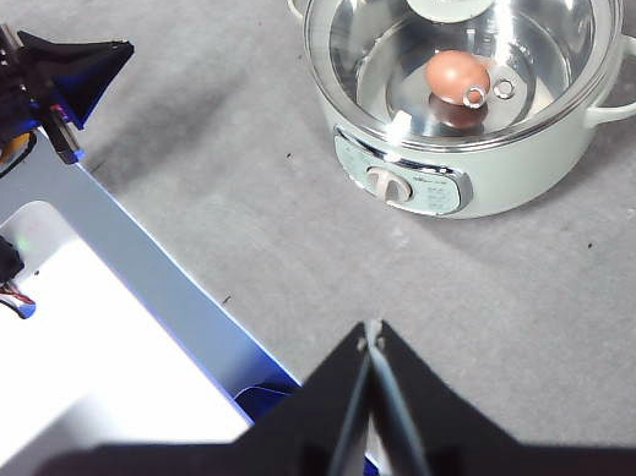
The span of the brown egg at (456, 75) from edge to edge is six centimetres.
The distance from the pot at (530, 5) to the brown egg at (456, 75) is nine centimetres.
